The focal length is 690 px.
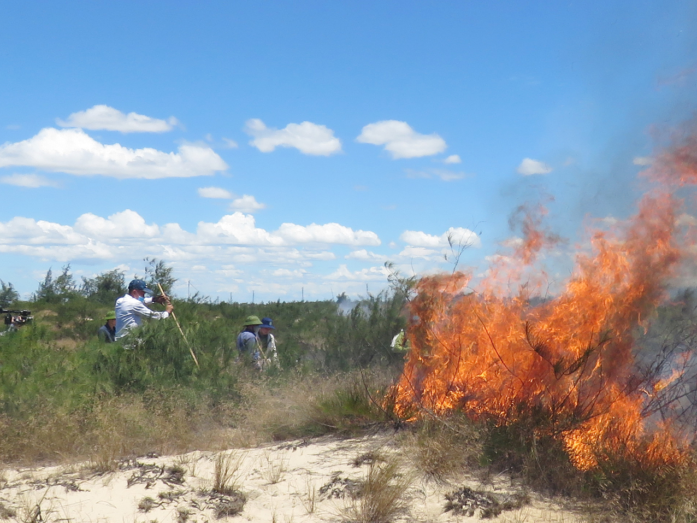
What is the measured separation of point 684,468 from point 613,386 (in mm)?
911

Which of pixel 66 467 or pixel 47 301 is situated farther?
pixel 47 301

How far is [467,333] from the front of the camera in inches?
256

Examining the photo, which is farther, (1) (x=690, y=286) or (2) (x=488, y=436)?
(1) (x=690, y=286)

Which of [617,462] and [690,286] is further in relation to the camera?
[690,286]

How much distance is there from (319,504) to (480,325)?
7.39ft

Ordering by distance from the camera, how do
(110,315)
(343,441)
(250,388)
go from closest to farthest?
(343,441), (250,388), (110,315)

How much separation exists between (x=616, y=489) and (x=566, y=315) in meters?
1.56

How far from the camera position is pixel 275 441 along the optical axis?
6929 mm

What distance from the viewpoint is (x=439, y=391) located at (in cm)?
643

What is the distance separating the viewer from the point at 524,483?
222 inches

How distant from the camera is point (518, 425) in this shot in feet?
19.3

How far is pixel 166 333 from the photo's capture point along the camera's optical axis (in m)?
9.32

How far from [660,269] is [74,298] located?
22330 millimetres

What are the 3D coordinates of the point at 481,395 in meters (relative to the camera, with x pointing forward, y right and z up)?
(6.22, 1.21, -1.22)

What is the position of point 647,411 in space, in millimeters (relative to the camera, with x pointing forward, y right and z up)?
(5997, 2666, -1337)

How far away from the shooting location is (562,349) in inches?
238

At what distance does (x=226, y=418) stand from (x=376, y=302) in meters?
5.27

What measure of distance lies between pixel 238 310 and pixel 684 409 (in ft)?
74.2

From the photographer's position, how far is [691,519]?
5.15 metres

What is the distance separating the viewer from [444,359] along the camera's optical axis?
259 inches

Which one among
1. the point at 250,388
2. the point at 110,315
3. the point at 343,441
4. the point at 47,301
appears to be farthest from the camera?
the point at 47,301

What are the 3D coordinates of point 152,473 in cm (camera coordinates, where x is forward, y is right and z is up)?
(576, -159, -172)
